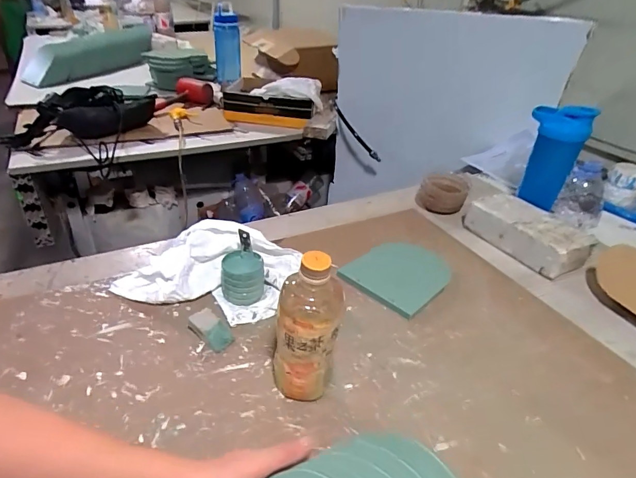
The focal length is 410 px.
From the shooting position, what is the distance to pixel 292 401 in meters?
0.499

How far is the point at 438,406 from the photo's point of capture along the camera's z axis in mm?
522

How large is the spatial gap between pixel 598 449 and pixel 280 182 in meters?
1.598

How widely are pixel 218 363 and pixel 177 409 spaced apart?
0.277ft

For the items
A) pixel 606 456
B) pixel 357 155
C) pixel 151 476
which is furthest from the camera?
pixel 357 155

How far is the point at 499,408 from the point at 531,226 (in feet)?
1.218

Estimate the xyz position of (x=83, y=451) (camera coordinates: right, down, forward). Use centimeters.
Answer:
(-18.5, 16.7, 29.7)

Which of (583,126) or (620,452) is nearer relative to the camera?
(620,452)

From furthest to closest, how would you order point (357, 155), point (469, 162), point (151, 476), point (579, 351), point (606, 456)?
point (357, 155)
point (469, 162)
point (579, 351)
point (606, 456)
point (151, 476)

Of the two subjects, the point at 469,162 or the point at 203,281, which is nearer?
the point at 203,281

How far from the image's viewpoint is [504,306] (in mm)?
705

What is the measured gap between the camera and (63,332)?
553mm

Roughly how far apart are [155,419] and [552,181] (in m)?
0.883

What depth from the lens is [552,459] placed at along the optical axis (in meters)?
0.478

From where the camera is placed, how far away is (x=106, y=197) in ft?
5.032

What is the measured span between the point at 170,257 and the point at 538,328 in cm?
60.2

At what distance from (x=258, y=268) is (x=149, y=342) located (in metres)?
0.190

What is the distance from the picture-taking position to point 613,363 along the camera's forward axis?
2.020 ft

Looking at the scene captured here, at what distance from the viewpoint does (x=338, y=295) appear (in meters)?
0.411

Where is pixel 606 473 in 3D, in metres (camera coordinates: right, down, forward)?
(0.313, 0.256, 0.463)

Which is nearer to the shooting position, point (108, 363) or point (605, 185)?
point (108, 363)

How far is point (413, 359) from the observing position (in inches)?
22.82

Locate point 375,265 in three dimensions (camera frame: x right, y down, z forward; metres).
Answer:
(0.098, 0.048, 0.733)
